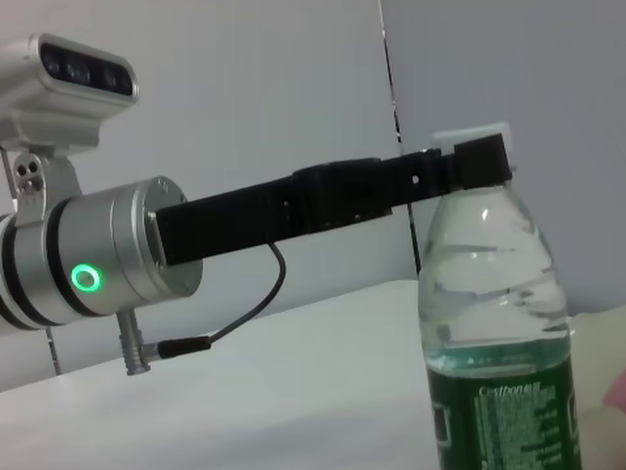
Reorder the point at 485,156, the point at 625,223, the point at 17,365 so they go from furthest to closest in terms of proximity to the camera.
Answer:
1. the point at 17,365
2. the point at 625,223
3. the point at 485,156

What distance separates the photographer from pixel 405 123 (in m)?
0.847

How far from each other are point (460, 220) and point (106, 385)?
0.419 meters

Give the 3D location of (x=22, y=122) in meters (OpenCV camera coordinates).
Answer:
(-0.128, -0.049, 0.352)

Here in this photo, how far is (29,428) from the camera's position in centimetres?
57.5

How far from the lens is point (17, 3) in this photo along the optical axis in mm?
685

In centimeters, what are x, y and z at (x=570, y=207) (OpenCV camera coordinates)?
(21.1, -2.2, 65.5)

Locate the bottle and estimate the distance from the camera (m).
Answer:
[498, 398], 0.313 m

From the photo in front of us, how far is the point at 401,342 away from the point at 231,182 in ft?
0.842

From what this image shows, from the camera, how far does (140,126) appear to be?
0.743 metres

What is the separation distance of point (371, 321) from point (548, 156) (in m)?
0.206

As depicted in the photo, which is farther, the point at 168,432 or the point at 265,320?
the point at 265,320

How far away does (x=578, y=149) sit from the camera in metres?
0.631

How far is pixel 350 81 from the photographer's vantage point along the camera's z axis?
831mm

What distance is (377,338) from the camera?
0.657 m

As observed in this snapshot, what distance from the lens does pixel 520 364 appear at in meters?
0.312

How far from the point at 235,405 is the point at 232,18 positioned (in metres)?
0.390
